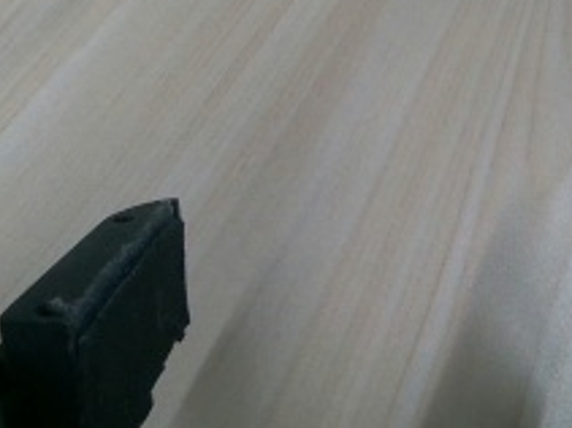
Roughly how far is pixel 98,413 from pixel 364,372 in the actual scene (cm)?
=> I get 6.2 centimetres.
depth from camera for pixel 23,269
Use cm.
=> 13.0 centimetres from the camera.
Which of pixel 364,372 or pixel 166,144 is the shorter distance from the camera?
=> Pixel 364,372 is closer to the camera.
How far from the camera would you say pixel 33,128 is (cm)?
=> 14.4 centimetres, roughly.
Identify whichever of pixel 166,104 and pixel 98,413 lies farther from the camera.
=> The farther one is pixel 166,104.
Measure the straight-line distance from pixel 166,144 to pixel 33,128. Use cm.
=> Approximately 3.1 centimetres.
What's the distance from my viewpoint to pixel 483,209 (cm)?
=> Roughly 13.5 centimetres.
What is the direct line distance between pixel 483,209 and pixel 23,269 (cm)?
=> I get 10.2 centimetres.
